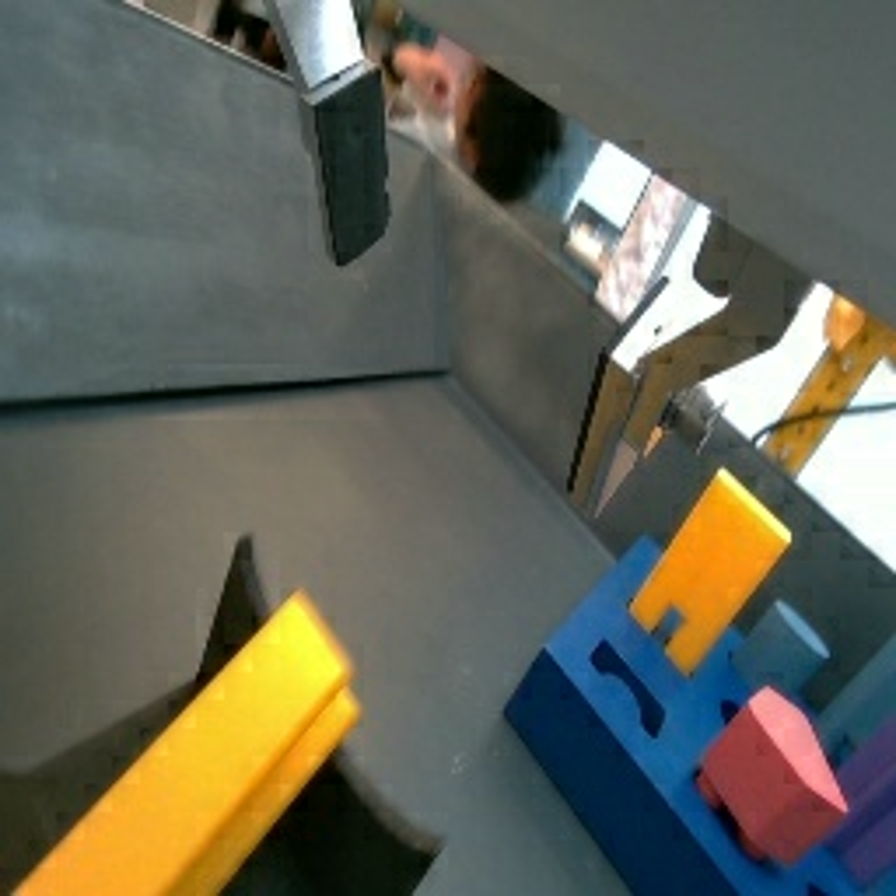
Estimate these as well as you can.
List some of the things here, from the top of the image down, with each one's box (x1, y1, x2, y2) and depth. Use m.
blue toy base: [504, 539, 858, 896]; 0.312 m
blue cylinder: [732, 602, 830, 696]; 0.405 m
red block: [696, 686, 847, 864]; 0.285 m

